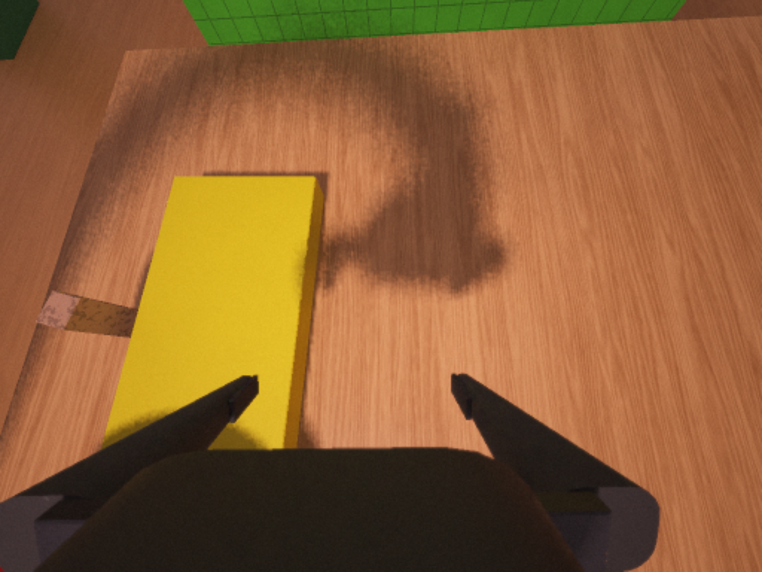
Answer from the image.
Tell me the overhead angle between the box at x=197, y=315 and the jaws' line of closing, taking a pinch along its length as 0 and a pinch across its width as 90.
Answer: 87 deg.
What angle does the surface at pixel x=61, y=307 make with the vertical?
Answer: 90 deg.
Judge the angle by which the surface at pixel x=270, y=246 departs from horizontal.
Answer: 0 deg.
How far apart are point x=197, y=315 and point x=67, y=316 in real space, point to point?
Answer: 7.1 centimeters.
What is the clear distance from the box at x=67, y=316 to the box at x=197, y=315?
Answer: 0.8 centimeters.
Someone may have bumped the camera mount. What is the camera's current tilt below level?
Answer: 74 deg.
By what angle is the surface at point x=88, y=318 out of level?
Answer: 90 deg.
